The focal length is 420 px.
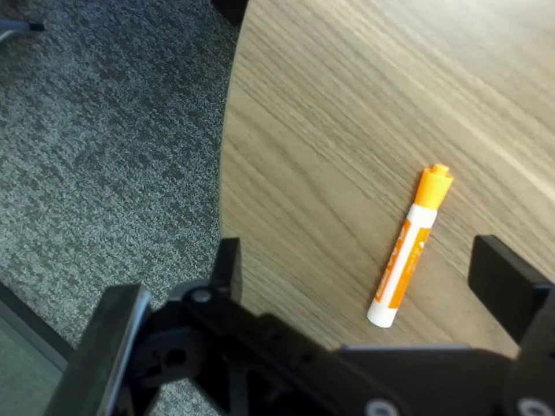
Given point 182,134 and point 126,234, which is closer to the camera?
point 182,134

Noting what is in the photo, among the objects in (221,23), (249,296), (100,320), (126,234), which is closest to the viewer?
(100,320)

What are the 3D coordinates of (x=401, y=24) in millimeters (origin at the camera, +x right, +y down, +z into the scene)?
(78, -115, 265)

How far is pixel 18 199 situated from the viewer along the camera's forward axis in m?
1.249

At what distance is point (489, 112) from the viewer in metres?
0.269

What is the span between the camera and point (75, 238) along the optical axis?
1244 millimetres

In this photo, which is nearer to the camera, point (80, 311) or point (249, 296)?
point (249, 296)

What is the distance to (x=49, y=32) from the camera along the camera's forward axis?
1.088 meters

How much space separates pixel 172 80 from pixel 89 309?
0.750 m

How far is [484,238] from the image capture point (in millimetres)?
151

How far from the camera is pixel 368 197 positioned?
301 millimetres

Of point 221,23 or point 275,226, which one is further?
point 221,23

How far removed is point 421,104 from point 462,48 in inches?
1.57

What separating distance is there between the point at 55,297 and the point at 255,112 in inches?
50.28

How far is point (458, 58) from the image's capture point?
26.4cm

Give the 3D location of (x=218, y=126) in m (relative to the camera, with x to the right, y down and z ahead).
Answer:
(-0.145, -0.202, 1.053)

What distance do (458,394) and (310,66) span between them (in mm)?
241

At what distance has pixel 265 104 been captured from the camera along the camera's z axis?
29.8 cm

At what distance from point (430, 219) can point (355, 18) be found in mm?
141

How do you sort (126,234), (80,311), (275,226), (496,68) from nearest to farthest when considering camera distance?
1. (496,68)
2. (275,226)
3. (126,234)
4. (80,311)

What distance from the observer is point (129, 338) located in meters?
0.097

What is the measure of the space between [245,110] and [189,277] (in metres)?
0.961

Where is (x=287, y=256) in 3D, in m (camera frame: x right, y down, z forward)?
(0.007, 0.038, 0.330)
